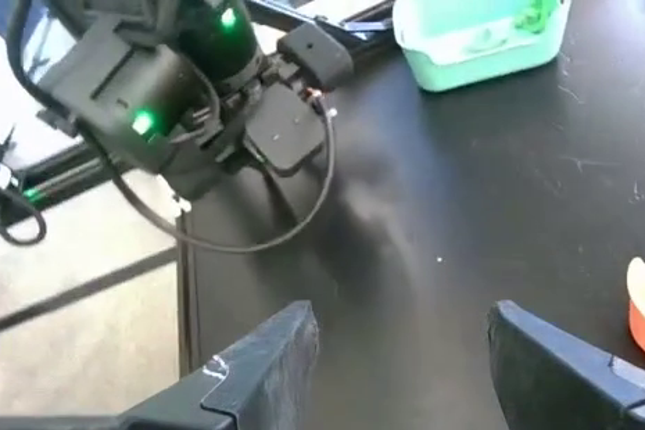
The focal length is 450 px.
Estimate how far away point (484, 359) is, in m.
0.299
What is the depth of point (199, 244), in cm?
42.7
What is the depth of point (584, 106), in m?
0.388
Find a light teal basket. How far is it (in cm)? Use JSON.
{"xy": [470, 42], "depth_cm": 40.2}
